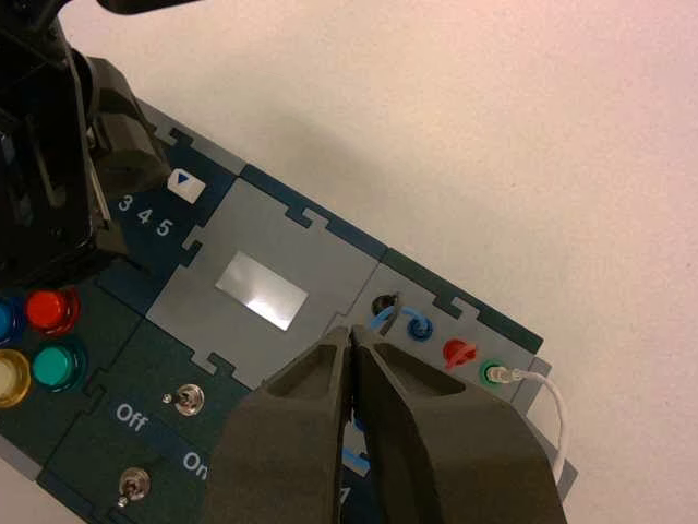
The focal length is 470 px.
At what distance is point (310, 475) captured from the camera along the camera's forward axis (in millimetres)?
69

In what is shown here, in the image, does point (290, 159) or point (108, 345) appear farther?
point (290, 159)

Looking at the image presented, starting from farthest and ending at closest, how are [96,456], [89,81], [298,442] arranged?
[96,456] > [89,81] > [298,442]

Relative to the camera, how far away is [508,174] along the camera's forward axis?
1.192 ft

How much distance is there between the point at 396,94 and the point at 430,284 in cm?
18.6

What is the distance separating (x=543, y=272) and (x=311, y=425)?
1.022 feet

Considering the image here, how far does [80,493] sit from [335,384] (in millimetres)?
230

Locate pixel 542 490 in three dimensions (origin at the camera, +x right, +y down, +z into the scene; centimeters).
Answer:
(2.9, 3.4, 7.1)

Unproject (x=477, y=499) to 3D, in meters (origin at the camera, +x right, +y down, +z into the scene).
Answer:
(0.019, 0.035, 0.070)

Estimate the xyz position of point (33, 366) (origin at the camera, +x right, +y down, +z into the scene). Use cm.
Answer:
(-17.6, 5.8, 24.6)

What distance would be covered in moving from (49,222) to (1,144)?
0.04 m

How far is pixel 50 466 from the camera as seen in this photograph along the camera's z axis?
0.24m

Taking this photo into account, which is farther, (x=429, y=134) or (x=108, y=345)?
(x=429, y=134)

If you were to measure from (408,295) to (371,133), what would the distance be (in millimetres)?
163

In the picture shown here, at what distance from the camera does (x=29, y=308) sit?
249mm

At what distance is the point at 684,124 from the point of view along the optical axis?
1.214 feet

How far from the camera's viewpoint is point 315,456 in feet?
0.23

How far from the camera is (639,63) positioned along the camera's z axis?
1.245 feet

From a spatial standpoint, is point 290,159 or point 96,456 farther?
point 290,159

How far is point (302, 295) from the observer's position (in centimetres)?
26.1

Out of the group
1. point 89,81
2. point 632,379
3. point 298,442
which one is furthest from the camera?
point 632,379

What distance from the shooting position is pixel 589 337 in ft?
1.12

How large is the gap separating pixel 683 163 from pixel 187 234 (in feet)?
1.20
